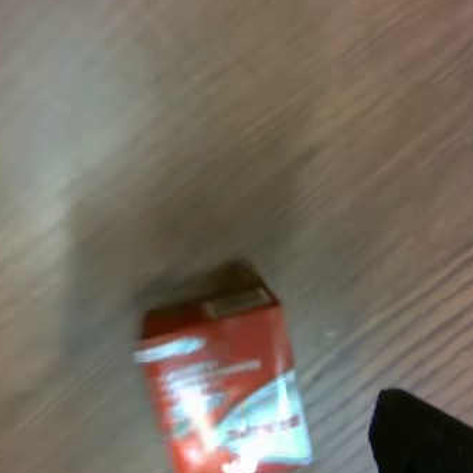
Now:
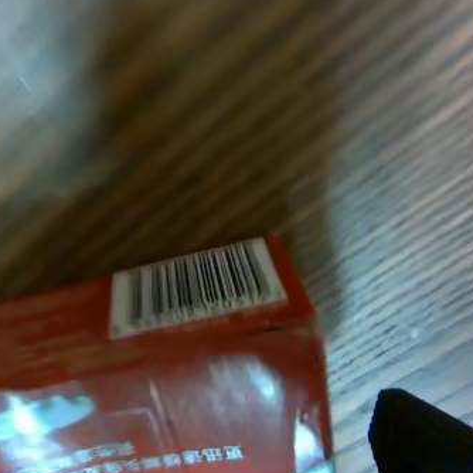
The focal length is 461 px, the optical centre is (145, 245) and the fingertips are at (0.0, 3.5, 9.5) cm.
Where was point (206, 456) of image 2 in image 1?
[246, 366]
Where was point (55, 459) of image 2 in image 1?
[188, 367]
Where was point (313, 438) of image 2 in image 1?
[284, 357]
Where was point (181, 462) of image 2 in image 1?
[237, 369]
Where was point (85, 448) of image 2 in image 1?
[200, 362]
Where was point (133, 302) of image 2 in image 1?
[213, 307]
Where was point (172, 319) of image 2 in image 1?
[229, 310]
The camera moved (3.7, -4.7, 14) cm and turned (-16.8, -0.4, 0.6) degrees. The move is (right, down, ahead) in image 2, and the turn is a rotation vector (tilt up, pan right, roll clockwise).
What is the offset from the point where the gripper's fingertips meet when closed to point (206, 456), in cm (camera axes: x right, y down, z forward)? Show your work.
Match in image 1: (246, 366)
Lens distortion: small
Without the rotation = (246, 366) rotated by (16.8, 0.4, -0.6) degrees = (247, 227)
Disparity in y = 227 - 456 = -229 px
Pixels from centre = 227 - 245 = -18 px
Depth = (focal length * move down - pixels from centre * move ahead) / disparity = (461 * (-4.7) - (-18) * 14) / (-229) = (-2166.7 - (-252)) / (-229) = -1914.7 / (-229) = 8.4 cm
Right of the camera = (x - centre x) * depth / focal length = (206 - 145) * 8.4 / 461 = 1.1 cm
Down from the camera = (y - centre y) * depth / focal length = (456 - 245) * 8.4 / 461 = 3.8 cm
Offset = (right, down, depth) - fingertips = (1.1, 3.8, 8.4) - (0.0, 3.5, 9.5) = (1.1, 0.3, -1.1) cm
Would the fingertips close on that exact spot? yes
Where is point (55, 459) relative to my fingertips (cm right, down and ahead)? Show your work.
Match in image 1: (188, 367)
Lens distortion: small
Without the rotation = (188, 367) rotated by (16.8, 0.4, -0.6) degrees = (190, 229)
Disparity in y = 229 - 459 = -230 px
Pixels from centre = 229 - 245 = -16 px
Depth = (focal length * move down - pixels from centre * move ahead) / disparity = (461 * (-4.7) - (-16) * 14) / (-230) = (-2166.7 - (-224)) / (-230) = -1942.7 / (-230) = 8.4 cm
Right of the camera = (x - centre x) * depth / focal length = (55 - 145) * 8.4 / 461 = -1.6 cm
Down from the camera = (y - centre y) * depth / focal length = (459 - 245) * 8.4 / 461 = 3.9 cm
Offset = (right, down, depth) - fingertips = (-1.6, 3.9, 8.4) - (0.0, 3.5, 9.5) = (-1.6, 0.4, -1.1) cm
Would the fingertips close on that exact spot? yes
